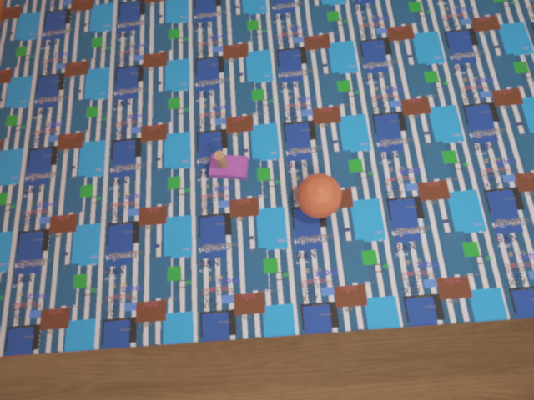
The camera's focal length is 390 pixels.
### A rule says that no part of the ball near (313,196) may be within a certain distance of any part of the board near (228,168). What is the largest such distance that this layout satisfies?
Approximately 94mm

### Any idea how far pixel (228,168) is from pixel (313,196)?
Approximately 165mm

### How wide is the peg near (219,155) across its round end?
Approximately 17mm

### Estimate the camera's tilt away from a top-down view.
Approximately 18 deg

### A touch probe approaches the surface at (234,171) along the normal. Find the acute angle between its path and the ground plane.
Approximately 88 deg

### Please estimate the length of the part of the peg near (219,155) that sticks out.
Approximately 40mm

